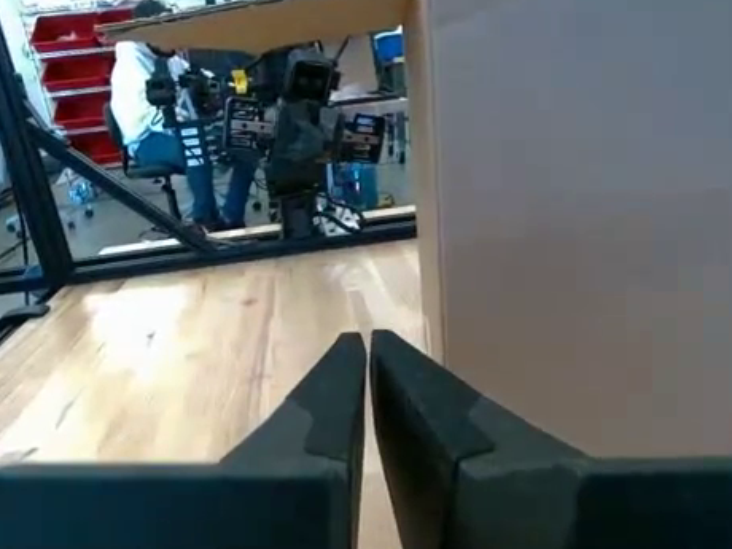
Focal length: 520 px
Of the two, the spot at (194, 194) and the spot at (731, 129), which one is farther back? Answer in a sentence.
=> Looking at the spot at (194, 194) and the spot at (731, 129), the one further back is the spot at (194, 194).
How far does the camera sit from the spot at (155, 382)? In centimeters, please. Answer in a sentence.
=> From where the picture was taken, the spot at (155, 382) is about 46.1 centimetres away.
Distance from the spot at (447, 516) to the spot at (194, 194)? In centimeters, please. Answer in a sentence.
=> Between the spot at (194, 194) and the spot at (447, 516), the distance is 274.8 centimetres.
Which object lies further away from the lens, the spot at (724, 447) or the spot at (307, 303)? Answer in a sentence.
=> Given the spot at (724, 447) and the spot at (307, 303), the farther one from the lens is the spot at (307, 303).
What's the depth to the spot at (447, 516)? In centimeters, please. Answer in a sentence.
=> The range from the camera to the spot at (447, 516) is 6.3 centimetres.
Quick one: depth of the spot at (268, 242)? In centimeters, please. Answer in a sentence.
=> From the lens, the spot at (268, 242) is about 77.2 centimetres away.
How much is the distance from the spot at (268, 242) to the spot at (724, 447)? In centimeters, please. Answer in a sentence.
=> The segment joining the spot at (268, 242) and the spot at (724, 447) has a length of 63.4 centimetres.
